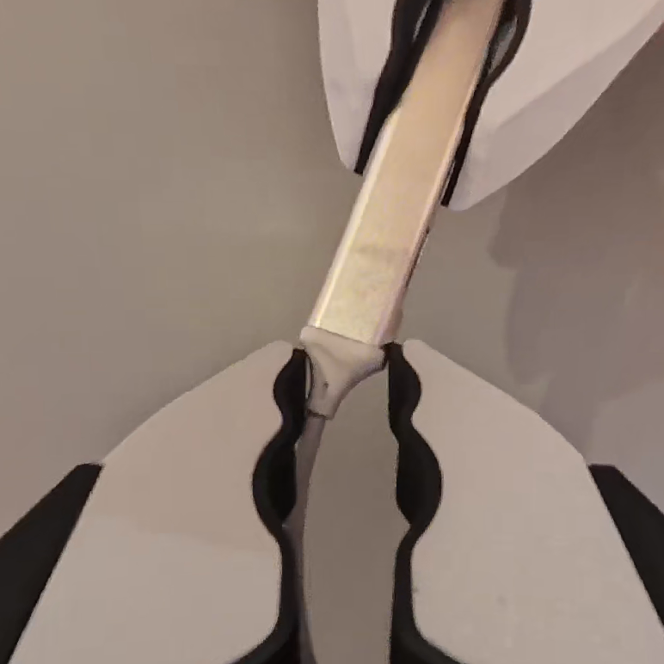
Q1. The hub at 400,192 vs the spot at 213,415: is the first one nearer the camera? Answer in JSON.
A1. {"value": false}

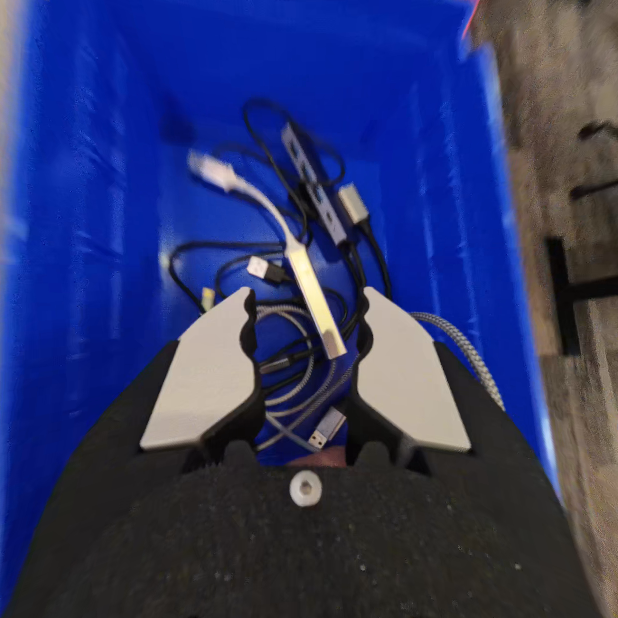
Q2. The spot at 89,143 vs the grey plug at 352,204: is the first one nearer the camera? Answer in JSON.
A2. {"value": true}

